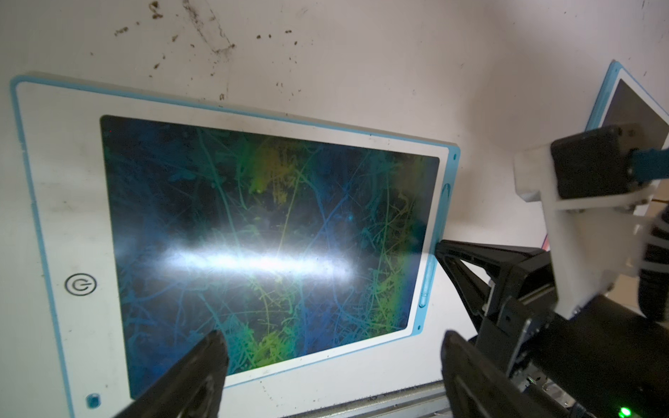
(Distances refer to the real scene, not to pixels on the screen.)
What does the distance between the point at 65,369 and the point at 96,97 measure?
0.145 metres

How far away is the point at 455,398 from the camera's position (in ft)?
0.277

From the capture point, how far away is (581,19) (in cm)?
25.0

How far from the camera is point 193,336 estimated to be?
16.3 cm

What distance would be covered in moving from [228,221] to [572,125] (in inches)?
15.53

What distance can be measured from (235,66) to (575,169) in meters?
0.206

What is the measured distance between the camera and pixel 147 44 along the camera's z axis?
12.1cm

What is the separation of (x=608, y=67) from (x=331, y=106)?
14.55 inches

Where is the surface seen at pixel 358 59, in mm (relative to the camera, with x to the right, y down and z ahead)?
(17, -97, 166)

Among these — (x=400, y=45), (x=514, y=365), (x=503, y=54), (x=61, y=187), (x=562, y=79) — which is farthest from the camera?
(x=562, y=79)

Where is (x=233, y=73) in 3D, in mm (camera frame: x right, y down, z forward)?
(-59, -74, 139)

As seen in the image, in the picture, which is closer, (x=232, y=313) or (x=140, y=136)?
(x=140, y=136)

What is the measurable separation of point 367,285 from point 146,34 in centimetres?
21.6

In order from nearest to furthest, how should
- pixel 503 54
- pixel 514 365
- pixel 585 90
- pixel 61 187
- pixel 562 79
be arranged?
pixel 61 187 → pixel 514 365 → pixel 503 54 → pixel 562 79 → pixel 585 90

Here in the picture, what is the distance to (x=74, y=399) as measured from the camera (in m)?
0.143

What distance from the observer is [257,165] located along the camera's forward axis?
0.153m

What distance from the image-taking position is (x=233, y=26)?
0.437 feet

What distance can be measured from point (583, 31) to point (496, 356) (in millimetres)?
328

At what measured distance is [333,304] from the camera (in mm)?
206

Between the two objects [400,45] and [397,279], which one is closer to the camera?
[400,45]

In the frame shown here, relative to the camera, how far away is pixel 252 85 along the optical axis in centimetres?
14.4

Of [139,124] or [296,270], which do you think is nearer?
[139,124]

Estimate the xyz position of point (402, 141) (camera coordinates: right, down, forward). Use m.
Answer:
(0.054, -0.051, 0.194)
